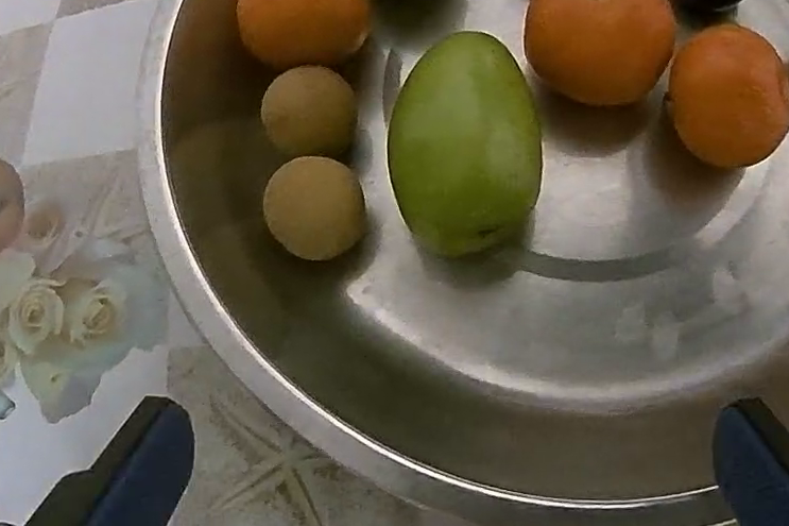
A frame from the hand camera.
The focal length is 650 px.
[request] If only a small patch of counter is free, is the green mango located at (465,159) the worse one to put there rather than the metal bowl located at (543,385)?
[reply] no
[request] If a sorter got both items wrong, which would it have put in the 'small' bin: the metal bowl located at (543,385) or the green mango?
[reply] the metal bowl
